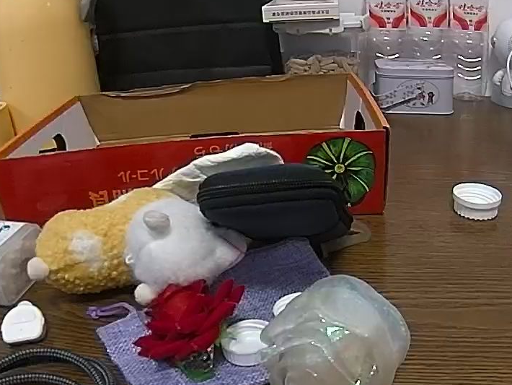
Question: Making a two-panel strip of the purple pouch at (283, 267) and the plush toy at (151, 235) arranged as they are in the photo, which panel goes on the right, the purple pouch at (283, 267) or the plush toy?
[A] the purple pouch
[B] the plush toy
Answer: [A] the purple pouch

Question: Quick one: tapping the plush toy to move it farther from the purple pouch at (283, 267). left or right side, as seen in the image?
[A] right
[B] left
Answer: [A] right

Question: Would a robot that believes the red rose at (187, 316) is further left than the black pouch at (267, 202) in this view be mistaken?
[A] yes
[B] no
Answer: [B] no

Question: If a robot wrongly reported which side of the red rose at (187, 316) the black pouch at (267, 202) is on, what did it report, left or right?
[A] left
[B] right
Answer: [A] left

